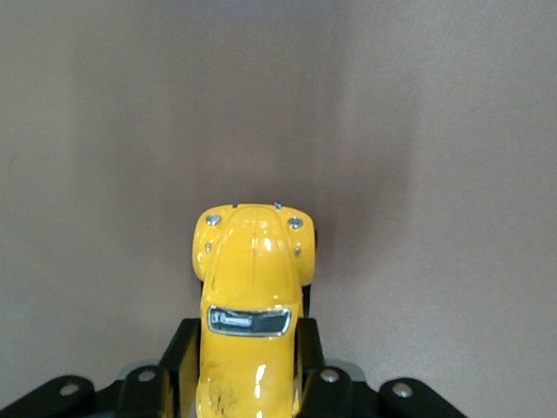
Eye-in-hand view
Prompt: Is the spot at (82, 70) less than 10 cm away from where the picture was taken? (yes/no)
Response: no

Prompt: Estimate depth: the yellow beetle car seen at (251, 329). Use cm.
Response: 13.8

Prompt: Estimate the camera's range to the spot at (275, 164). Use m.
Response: 0.162

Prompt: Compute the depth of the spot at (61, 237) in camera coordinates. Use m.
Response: 0.182

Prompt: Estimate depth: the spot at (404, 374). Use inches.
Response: 6.7

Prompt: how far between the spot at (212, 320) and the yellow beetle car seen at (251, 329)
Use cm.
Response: 1.3

